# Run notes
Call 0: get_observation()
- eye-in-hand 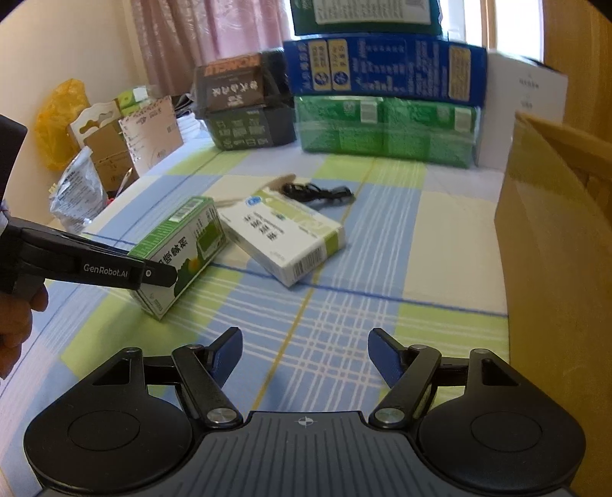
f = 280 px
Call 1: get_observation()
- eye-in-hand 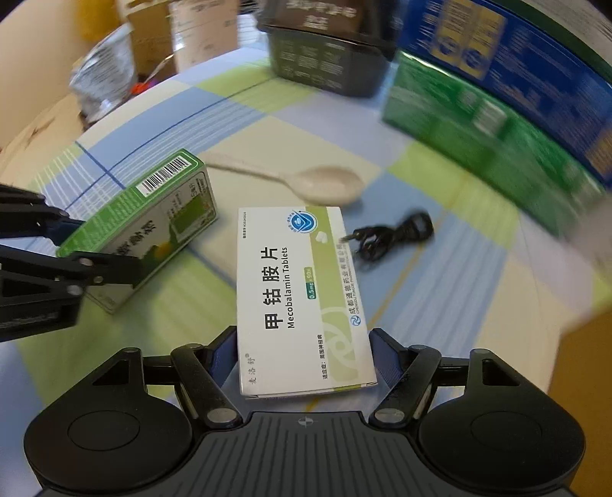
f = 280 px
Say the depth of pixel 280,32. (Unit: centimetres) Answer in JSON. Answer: {"value_cm": 23.9}
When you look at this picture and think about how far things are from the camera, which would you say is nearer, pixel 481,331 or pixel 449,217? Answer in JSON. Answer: {"value": "pixel 481,331"}
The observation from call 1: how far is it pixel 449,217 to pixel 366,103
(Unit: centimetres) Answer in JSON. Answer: {"value_cm": 16.0}
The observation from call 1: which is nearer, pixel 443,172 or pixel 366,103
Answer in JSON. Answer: {"value": "pixel 443,172"}
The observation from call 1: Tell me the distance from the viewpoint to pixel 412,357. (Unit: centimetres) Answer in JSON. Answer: {"value_cm": 8.6}
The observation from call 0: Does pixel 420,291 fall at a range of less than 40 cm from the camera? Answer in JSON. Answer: {"value": true}
